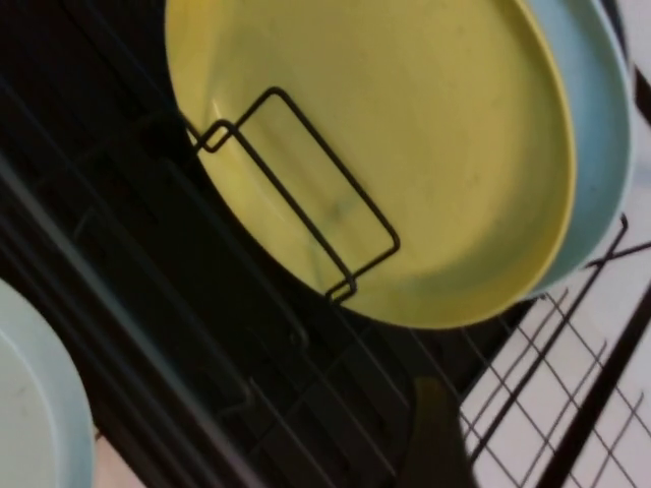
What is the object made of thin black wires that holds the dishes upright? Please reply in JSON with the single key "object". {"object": "dish rack"}
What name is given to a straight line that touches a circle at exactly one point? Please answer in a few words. A tangent line
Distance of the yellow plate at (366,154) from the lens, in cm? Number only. 27.8
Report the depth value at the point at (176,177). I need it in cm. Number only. 35.0
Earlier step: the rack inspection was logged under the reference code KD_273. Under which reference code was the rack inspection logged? The rack inspection was logged under the reference code KD_273.
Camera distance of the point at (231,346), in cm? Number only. 33.8
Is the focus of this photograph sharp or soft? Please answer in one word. Soft
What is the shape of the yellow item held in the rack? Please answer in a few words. Round and shallow
